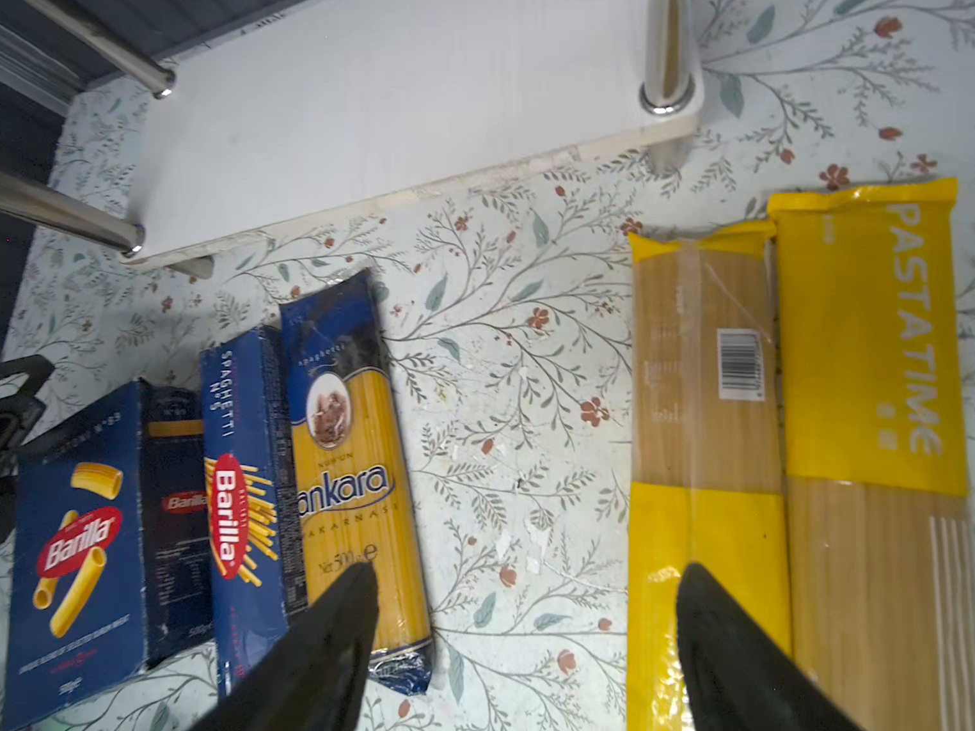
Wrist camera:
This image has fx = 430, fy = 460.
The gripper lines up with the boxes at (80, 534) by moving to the left.
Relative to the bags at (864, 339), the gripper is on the left.
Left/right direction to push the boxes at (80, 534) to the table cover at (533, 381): right.
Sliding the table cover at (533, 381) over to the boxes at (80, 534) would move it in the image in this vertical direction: down.
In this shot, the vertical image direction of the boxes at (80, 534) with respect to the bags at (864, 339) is down.
